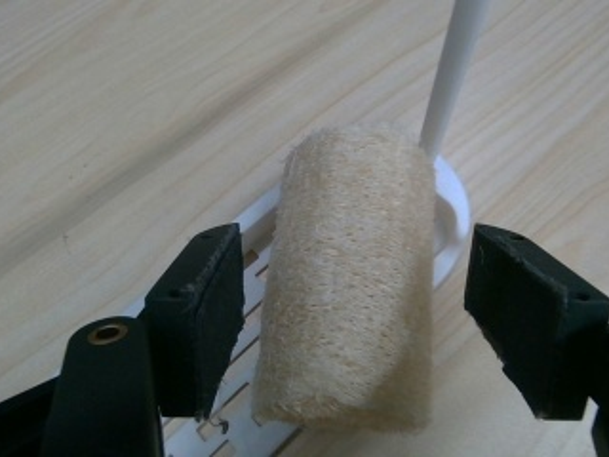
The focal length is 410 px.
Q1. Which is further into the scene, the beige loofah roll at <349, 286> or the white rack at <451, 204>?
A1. It's the white rack.

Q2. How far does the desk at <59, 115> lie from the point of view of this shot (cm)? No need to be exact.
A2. Looks like 19 centimetres.

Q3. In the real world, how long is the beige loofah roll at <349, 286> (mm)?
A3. Best guess, 75 millimetres.

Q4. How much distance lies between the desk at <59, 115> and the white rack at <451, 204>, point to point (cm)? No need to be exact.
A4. 18 centimetres or so.

